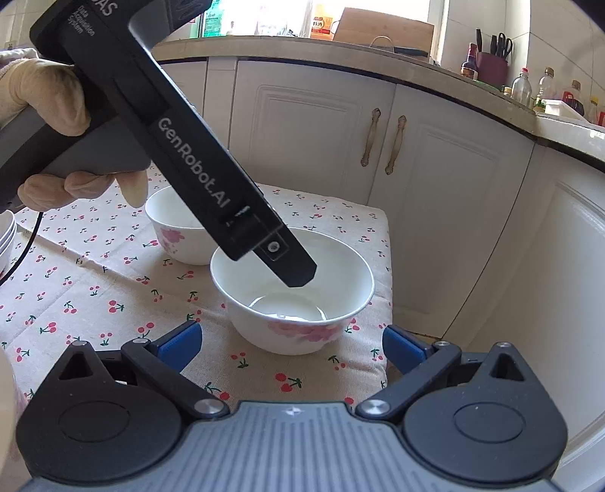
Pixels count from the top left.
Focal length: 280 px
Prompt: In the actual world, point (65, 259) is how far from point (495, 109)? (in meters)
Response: approximately 0.769 metres

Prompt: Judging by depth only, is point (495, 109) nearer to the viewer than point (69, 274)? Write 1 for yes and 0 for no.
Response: 0

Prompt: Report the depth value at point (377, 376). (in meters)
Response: approximately 0.178 metres

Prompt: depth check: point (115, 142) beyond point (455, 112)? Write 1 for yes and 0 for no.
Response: 0

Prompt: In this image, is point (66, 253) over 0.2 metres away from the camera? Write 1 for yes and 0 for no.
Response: 1

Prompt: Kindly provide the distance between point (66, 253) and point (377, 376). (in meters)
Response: approximately 0.326 metres

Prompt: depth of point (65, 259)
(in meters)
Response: approximately 0.232 metres

